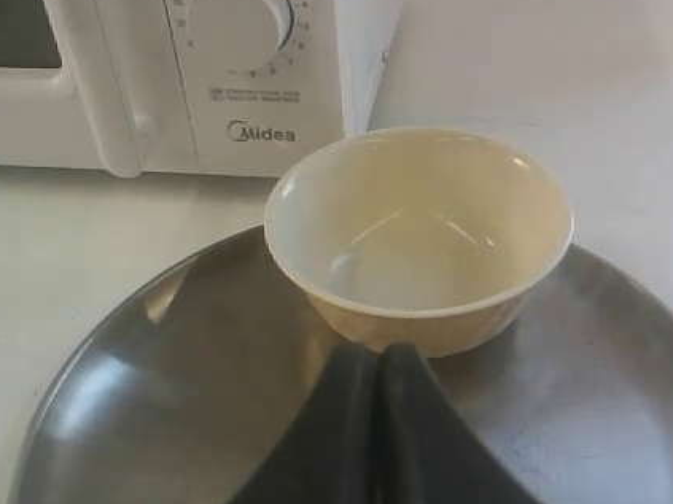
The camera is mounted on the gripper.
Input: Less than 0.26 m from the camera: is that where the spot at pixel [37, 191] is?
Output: No
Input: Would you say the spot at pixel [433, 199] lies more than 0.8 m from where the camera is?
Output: No
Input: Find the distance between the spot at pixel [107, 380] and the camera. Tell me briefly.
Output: That's 0.309 m.
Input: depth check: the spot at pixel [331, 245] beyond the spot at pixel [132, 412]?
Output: Yes
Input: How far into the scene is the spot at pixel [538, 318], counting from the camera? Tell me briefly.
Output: 0.315 m or so.
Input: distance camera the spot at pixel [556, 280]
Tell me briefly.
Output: The depth is 0.331 m.
